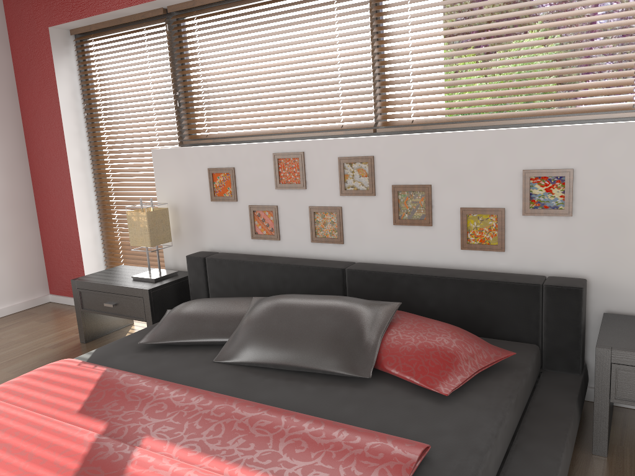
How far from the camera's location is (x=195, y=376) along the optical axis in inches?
86.7

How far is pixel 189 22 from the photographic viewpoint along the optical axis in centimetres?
359

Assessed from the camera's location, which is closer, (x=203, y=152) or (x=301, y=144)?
(x=301, y=144)

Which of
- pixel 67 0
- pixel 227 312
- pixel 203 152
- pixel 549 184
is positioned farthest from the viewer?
pixel 67 0

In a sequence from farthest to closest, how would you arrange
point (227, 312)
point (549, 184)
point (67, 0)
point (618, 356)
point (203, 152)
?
1. point (67, 0)
2. point (203, 152)
3. point (227, 312)
4. point (549, 184)
5. point (618, 356)

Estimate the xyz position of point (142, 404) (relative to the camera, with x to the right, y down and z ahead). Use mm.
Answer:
(-614, 584, 1929)

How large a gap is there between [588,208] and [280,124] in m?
1.79

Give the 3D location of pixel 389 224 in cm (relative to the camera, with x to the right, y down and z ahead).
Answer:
(36, -7, 277)

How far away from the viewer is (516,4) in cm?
254

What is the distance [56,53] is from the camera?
13.1ft

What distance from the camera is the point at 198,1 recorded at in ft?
11.2

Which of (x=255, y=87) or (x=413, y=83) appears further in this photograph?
(x=255, y=87)

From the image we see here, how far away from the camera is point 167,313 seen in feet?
9.34

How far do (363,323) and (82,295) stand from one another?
2.10m

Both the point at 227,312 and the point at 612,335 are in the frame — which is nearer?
the point at 612,335

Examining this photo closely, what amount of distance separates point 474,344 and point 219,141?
2175mm

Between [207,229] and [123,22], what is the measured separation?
162 cm

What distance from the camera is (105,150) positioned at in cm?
418

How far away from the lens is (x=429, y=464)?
1.53m

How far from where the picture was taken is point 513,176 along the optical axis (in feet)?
7.93

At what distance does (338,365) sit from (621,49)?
5.91 feet

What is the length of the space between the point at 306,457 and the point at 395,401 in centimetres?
46

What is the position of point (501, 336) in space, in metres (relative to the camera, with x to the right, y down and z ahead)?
(0.80, 0.43, 2.39)
